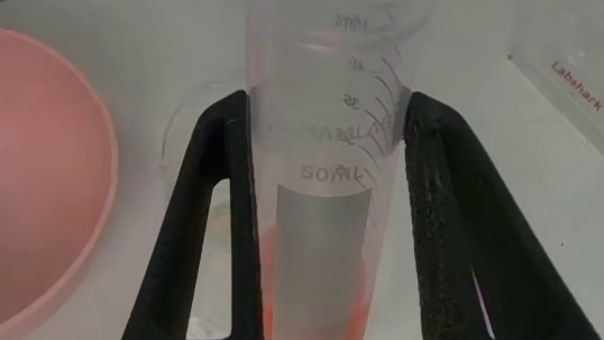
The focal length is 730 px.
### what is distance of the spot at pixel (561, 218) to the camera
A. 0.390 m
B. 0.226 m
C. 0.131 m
A

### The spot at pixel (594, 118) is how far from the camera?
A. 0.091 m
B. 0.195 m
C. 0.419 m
C

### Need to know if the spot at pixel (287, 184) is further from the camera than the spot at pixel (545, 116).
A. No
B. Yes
A

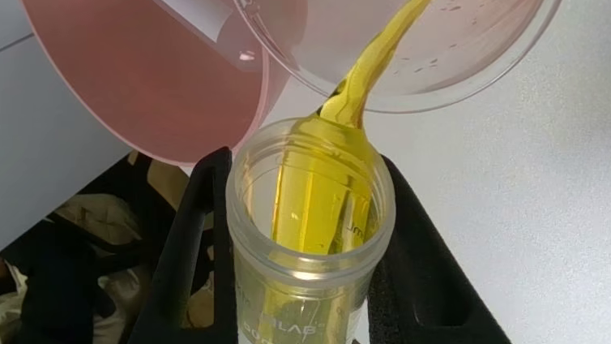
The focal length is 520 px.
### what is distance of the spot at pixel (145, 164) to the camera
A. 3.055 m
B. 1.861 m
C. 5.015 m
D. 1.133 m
D

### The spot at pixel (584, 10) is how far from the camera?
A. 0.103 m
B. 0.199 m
B

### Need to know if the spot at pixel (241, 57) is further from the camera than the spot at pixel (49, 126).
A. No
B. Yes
A

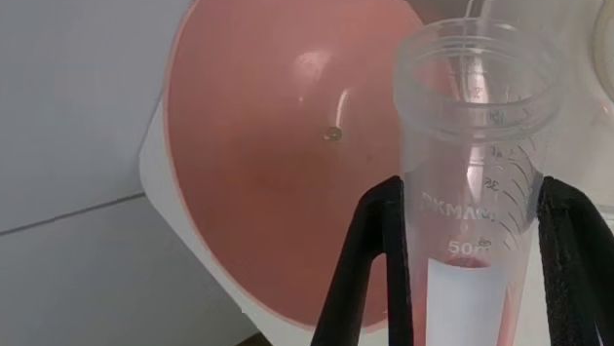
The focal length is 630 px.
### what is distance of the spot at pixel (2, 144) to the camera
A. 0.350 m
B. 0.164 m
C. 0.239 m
A

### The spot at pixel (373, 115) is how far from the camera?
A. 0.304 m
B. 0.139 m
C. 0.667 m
A

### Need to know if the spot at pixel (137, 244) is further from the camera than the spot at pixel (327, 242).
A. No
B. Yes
B

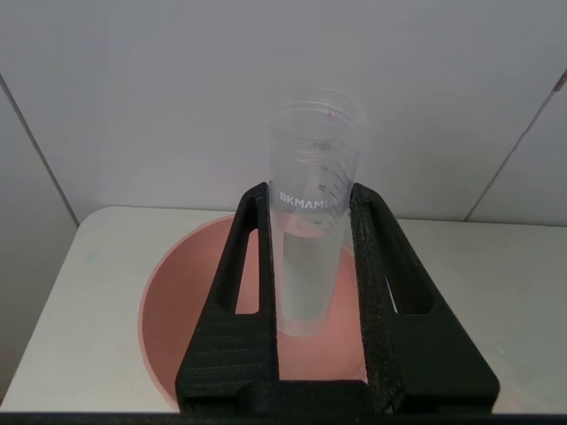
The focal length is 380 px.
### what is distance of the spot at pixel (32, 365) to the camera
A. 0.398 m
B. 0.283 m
B

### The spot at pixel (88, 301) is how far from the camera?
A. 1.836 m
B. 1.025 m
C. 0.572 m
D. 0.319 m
D

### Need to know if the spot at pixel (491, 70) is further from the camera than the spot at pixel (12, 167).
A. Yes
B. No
B

